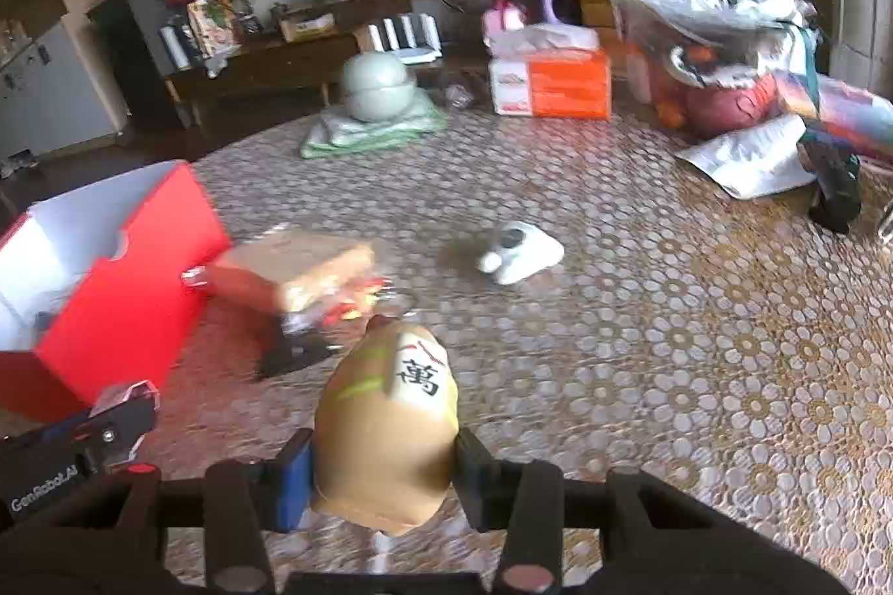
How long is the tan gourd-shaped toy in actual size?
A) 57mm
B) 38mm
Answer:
A
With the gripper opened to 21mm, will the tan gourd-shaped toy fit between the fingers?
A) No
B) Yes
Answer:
A
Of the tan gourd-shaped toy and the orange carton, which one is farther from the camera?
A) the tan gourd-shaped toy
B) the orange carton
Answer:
B
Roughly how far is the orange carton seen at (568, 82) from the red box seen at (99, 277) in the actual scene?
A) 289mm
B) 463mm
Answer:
B
